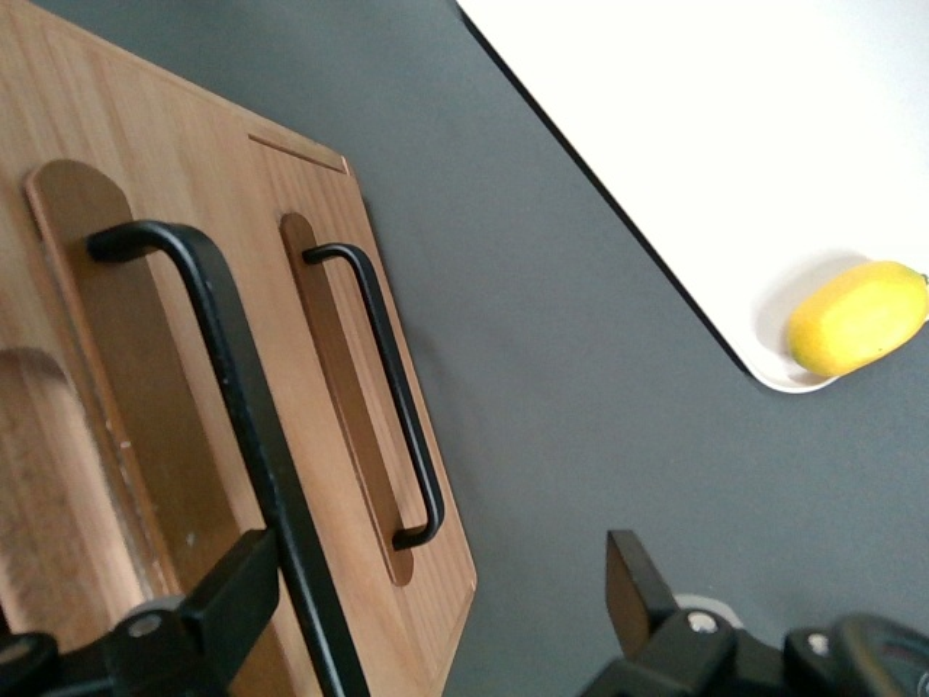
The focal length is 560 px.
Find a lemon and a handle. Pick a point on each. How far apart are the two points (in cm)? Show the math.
Lemon: pixel (868, 311), depth ≈ 31.9 cm
Handle: pixel (408, 537), depth ≈ 30.4 cm
Offset across the image ≈ 29.1 cm
Depth offset = 31.9 - 30.4 = 1.5 cm
Straight-line distance = √(offset across the image² + depth offset²) = √(29.1² + 1.5²) = 29.1 cm
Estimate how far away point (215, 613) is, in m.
0.110
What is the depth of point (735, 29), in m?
0.348
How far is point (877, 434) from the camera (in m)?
0.372
